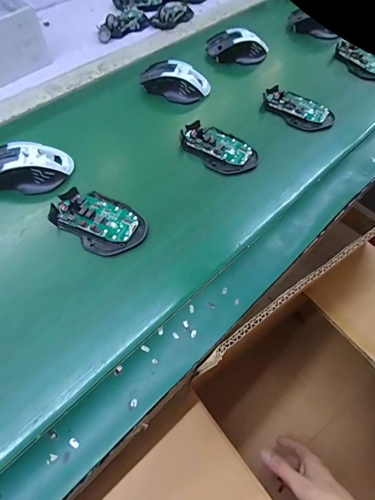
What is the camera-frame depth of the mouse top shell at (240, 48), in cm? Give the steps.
Opposite edges: (206, 44), (268, 48)
Actual span across the line of sight ≈ 11.6 cm
Span in the image = √((268 - 206)² + (48 - 44)²) = 62 px
Focal length ≈ 310 px
Distance from the camera = focal length × actual span / span in the image = 310 × 11.6 / 62 = 58.0 cm
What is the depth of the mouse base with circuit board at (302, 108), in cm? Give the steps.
Opposite edges: (262, 95), (332, 126)
Actual span across the line of sight ≈ 12.1 cm
Span in the image = √((332 - 262)² + (126 - 95)²) = 77 px
Distance from the camera = focal length × actual span / span in the image = 310 × 12.1 / 77 = 48.7 cm
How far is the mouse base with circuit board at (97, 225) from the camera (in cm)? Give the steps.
Opposite edges: (50, 203), (142, 242)
Actual span across the line of sight ≈ 11.9 cm
Span in the image = √((142 - 50)² + (242 - 203)²) = 100 px
Distance from the camera = focal length × actual span / span in the image = 310 × 11.9 / 100 = 36.9 cm
